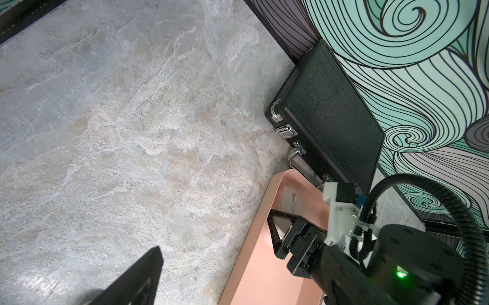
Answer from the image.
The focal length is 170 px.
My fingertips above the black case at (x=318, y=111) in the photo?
No.
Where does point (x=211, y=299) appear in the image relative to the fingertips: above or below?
Below.
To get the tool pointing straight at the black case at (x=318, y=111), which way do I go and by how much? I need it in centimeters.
Right by 15.2 cm, then up by 0.8 cm.
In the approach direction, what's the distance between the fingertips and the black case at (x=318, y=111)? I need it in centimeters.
27.6 cm.
